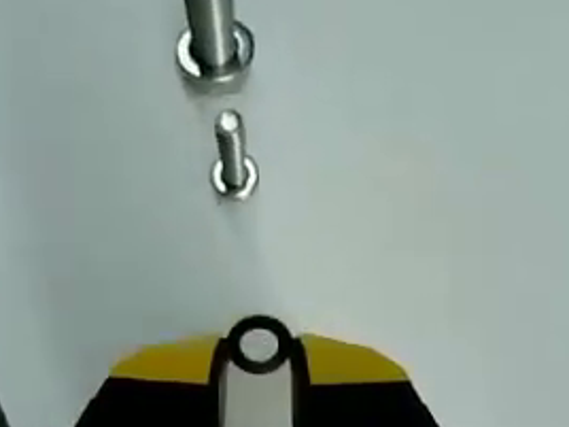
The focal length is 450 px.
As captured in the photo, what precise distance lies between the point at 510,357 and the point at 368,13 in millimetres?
192

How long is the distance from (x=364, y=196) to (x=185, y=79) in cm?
10.2

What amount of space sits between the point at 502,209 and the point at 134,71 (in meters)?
0.196

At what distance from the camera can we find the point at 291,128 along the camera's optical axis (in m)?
0.206

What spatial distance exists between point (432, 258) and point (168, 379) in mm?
141

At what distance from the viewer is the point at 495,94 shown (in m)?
0.219

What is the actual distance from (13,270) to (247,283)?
108 mm

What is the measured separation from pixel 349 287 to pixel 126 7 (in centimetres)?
18.7

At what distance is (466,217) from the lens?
0.659ft

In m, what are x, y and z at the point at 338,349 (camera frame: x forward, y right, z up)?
(0.104, 0.013, -0.033)

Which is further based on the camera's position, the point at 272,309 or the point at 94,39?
the point at 94,39

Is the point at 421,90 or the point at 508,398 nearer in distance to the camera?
the point at 508,398

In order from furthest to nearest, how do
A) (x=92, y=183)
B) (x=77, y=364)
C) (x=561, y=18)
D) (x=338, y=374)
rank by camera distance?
(x=561, y=18) > (x=92, y=183) > (x=77, y=364) > (x=338, y=374)

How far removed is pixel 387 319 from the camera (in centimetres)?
18.8

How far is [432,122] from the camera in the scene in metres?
0.212

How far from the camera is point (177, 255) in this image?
7.42 inches

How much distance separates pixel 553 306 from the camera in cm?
19.3

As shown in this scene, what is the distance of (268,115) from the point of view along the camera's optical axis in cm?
20.7

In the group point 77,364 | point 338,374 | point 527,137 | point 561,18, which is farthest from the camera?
point 561,18

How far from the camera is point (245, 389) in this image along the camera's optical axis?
17.7cm

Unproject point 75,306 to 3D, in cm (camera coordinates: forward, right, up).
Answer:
(17.9, -9.0, -4.4)

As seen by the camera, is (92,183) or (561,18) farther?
(561,18)

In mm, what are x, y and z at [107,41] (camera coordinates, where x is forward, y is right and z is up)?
(212, -94, 90)
